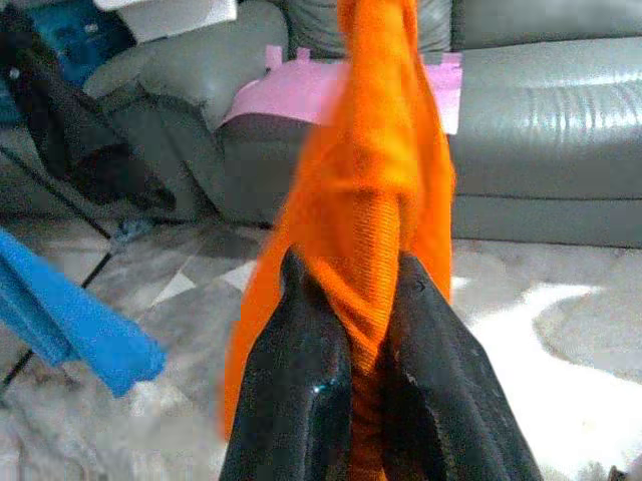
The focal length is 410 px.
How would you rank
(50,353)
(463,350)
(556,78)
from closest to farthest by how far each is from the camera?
(463,350) < (50,353) < (556,78)

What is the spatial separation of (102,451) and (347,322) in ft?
3.599

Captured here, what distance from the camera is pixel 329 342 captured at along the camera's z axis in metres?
0.061

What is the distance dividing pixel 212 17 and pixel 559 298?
1.226 m

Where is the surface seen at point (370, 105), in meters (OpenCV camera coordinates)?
(0.008, -0.023, 0.072)

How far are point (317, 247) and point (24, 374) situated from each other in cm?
136.4

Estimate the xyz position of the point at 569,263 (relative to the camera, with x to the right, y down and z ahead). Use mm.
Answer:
(656, 69, 1077)

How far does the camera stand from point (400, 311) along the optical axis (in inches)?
2.56

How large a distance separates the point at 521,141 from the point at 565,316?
445 mm

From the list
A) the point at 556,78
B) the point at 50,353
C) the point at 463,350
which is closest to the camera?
the point at 463,350

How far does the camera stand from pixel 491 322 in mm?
992

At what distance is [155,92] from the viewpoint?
99.8 centimetres

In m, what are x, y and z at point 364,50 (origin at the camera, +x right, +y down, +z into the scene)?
(0.008, -0.037, 0.079)

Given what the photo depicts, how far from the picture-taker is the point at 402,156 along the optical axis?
2.74 inches

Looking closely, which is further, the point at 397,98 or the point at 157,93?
the point at 157,93

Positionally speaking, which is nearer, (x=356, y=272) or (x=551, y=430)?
(x=356, y=272)

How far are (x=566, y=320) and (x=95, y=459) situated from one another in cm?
113.7

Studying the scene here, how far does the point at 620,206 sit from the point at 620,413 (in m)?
0.453

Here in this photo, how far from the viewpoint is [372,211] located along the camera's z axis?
65 millimetres

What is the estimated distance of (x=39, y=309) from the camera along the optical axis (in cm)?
71.7

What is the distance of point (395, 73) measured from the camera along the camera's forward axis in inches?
3.07

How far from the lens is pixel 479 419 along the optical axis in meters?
0.055

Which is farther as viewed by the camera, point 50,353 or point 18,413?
point 18,413
